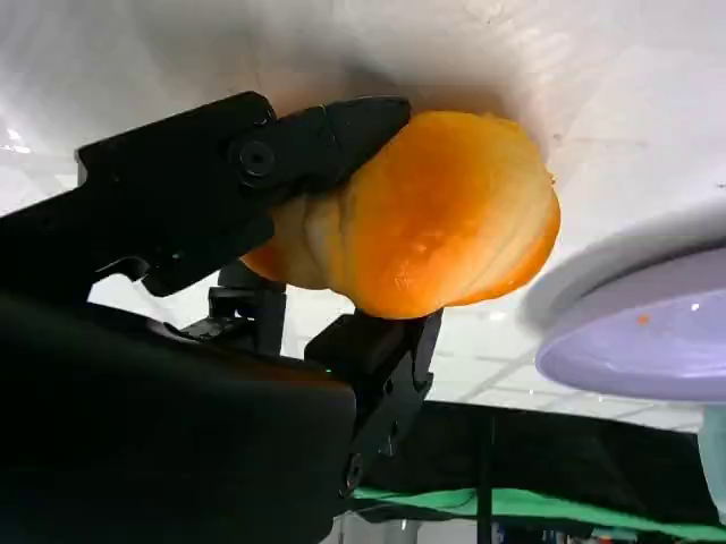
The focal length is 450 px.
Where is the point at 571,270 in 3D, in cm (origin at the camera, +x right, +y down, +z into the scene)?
(9.3, -0.3, 20.0)

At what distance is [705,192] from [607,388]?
0.187m

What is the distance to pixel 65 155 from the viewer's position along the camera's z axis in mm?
156

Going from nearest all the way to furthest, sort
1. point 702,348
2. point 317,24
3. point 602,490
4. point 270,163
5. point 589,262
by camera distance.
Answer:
point 270,163
point 317,24
point 589,262
point 702,348
point 602,490

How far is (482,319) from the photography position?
0.860 feet

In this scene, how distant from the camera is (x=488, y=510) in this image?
2.374 feet

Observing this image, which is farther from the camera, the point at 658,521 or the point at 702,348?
the point at 658,521

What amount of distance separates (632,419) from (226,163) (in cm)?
57.2

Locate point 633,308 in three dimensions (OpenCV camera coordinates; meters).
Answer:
(0.103, 0.012, 0.168)

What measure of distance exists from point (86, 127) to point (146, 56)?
0.139 ft

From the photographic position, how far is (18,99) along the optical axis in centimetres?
13.4

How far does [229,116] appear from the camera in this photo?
0.255 feet

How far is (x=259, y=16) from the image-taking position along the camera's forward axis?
104mm

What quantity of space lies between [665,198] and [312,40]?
0.411 ft

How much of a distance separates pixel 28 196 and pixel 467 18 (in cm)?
18.3

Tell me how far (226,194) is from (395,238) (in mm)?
33

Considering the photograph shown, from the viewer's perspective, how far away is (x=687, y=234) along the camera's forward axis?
0.165 metres

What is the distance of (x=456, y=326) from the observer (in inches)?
10.93

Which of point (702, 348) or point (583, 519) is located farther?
point (583, 519)

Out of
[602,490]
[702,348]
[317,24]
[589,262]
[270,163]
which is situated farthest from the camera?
[602,490]

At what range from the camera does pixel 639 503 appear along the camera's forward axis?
0.745m

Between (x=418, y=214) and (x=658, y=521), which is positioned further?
(x=658, y=521)

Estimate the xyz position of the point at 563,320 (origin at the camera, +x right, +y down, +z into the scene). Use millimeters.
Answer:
(94, 21, 208)
